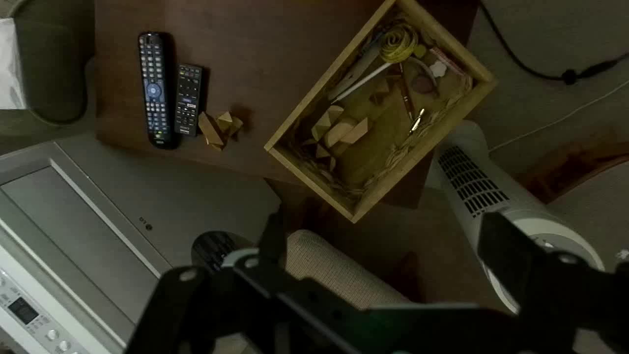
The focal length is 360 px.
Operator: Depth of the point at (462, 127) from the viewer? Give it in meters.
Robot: 1.144 m
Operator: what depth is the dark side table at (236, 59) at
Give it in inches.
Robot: 25.6 in
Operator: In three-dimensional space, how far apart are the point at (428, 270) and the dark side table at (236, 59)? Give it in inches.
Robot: 41.6 in
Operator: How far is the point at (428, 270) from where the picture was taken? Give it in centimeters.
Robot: 134.8 cm
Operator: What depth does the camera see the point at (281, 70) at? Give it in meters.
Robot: 0.642 m
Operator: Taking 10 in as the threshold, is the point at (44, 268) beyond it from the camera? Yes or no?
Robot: Yes
